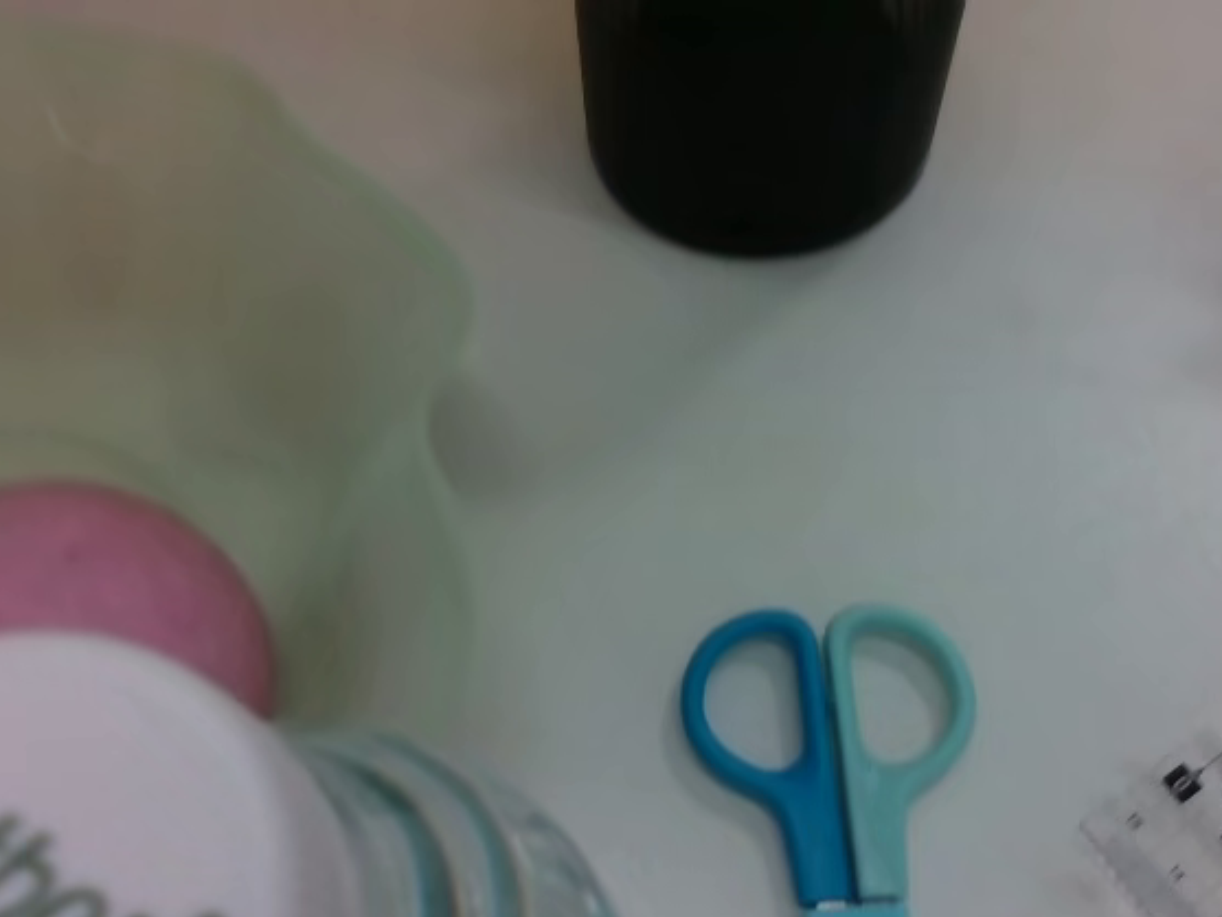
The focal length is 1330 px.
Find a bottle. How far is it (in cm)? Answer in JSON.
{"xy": [762, 126], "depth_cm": 26.3}
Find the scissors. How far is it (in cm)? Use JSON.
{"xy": [841, 801], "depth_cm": 24.0}
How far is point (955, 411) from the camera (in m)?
0.275
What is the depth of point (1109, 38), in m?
0.314
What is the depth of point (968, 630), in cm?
25.5
